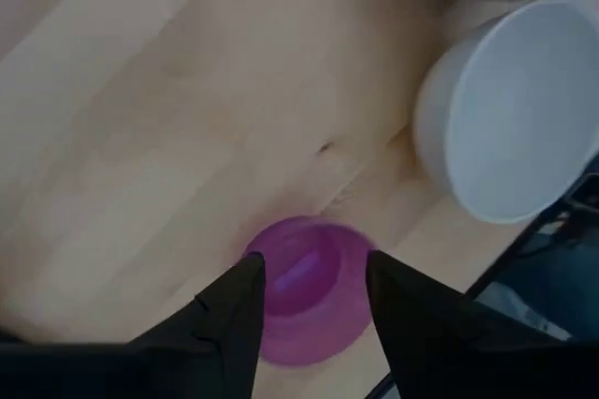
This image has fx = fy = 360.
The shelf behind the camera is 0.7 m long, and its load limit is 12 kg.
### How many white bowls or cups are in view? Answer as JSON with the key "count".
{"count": 1}

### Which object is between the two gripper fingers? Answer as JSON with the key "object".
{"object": "purple cup"}

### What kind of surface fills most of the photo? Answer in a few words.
A light wooden surface

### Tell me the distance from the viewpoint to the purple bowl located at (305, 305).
30.3 cm

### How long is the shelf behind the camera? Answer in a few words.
0.7 m

